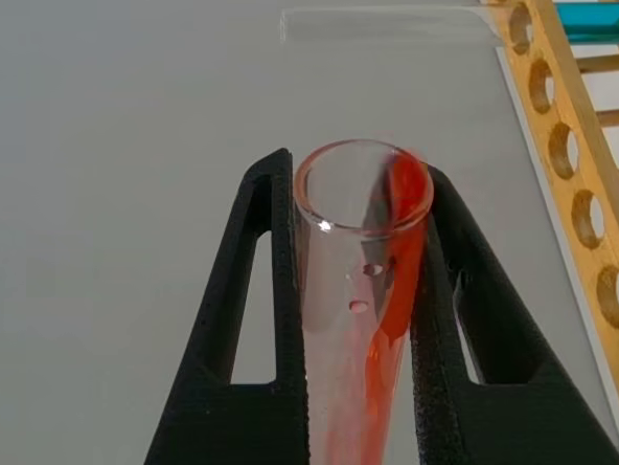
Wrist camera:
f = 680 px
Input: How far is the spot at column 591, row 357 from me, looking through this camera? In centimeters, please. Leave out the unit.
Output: 44.3
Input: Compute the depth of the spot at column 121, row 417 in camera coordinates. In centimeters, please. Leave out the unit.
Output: 41.9
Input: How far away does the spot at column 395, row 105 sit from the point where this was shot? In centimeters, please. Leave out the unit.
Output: 50.2
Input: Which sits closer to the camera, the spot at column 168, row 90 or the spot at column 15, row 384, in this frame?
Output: spot at column 15, row 384
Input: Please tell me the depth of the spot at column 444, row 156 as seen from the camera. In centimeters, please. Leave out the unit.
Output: 48.7
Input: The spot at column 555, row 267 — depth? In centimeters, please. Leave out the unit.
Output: 46.3
